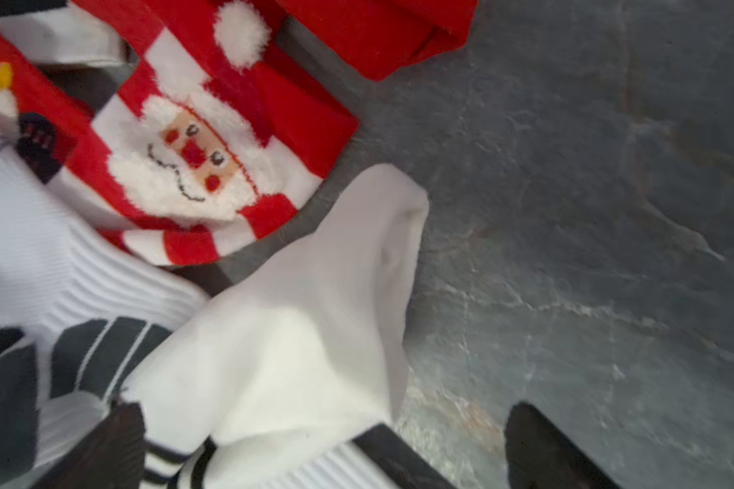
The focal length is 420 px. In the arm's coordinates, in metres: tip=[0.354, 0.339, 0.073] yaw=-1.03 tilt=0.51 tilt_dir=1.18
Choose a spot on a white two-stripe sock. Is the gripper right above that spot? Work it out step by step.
White two-stripe sock: pixel (301, 322)
Where the gripper would land: (350, 379)
Offset right in the picture ~ -0.014 m
Offset up in the picture ~ 0.014 m
Picture right, in the arm's axes = (cos(yaw), sin(yaw)) = (cos(-1.03), sin(-1.03)) = (0.515, -0.857)
Picture up, in the arm's axes = (-sin(yaw), cos(yaw)) = (0.857, 0.515)
Move = offset right * picture right + offset up * picture up = -0.014 * (0.515, -0.857) + 0.014 * (0.857, 0.515) = (0.005, 0.019) m
Target = tip + move = (0.354, 0.339) + (0.005, 0.019) = (0.359, 0.358) m
Distance to move = sqrt(0.005**2 + 0.019**2) = 0.01965 m
Lined up (within 0.02 m)? 0.01965 < 0.02, so yes
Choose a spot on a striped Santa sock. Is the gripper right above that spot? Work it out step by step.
Striped Santa sock: pixel (196, 158)
Where the gripper would land: (350, 379)
Offset right in the picture ~ -0.062 m
Offset up in the picture ~ 0.058 m
Picture right, in the arm's axes = (cos(yaw), sin(yaw)) = (cos(-1.03), sin(-1.03)) = (0.515, -0.857)
Picture up, in the arm's axes = (-sin(yaw), cos(yaw)) = (0.857, 0.515)
Move = offset right * picture right + offset up * picture up = -0.062 * (0.515, -0.857) + 0.058 * (0.857, 0.515) = (0.018, 0.083) m
Target = tip + move = (0.354, 0.339) + (0.018, 0.083) = (0.372, 0.422) m
Distance to move = sqrt(0.018**2 + 0.083**2) = 0.085 m
Lined up (within 0.02 m)? 0.085 >= 0.02, so no
